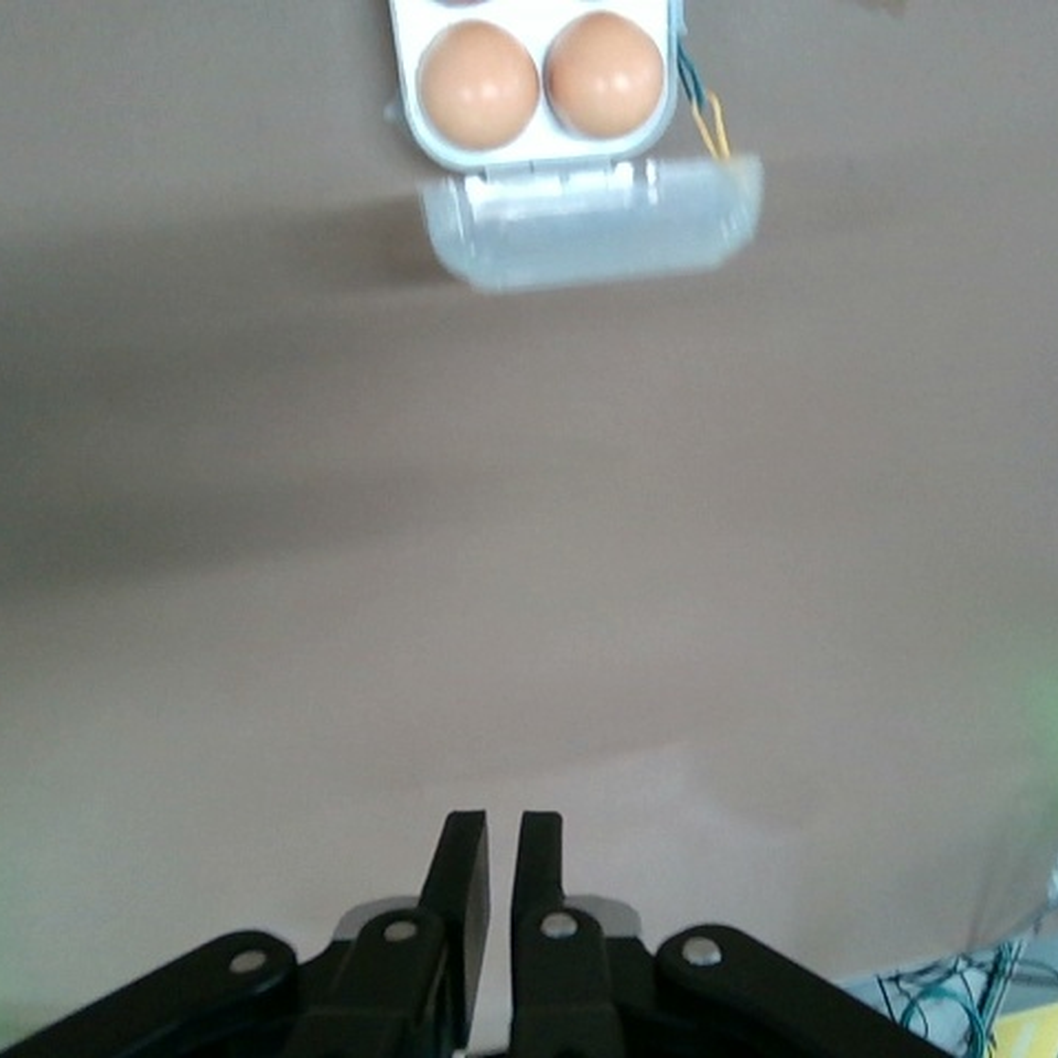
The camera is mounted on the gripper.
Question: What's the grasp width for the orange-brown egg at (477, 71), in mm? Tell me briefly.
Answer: Around 41 millimetres across.

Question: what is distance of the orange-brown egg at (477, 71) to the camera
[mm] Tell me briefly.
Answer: It's roughly 284 millimetres from the lens.

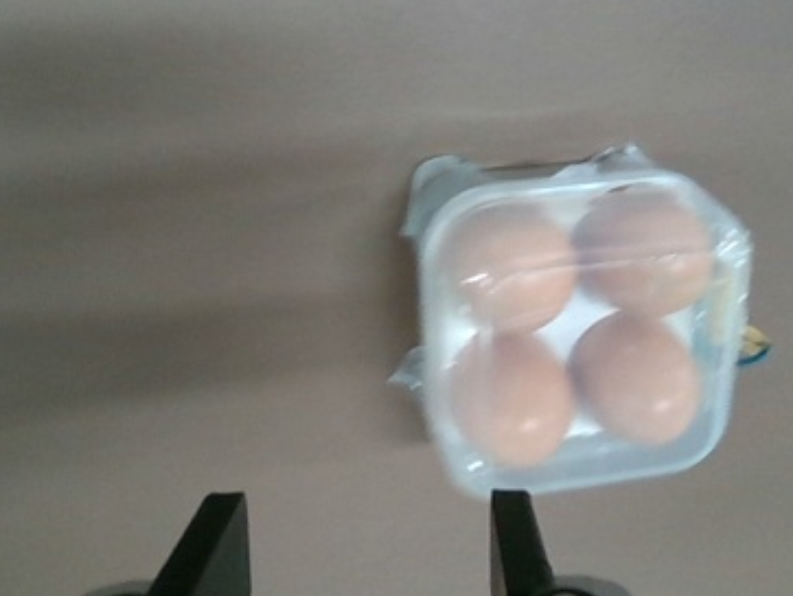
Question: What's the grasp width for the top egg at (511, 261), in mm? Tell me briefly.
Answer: Around 36 millimetres across.

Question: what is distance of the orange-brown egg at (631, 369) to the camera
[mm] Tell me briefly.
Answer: It's roughly 283 millimetres from the lens.

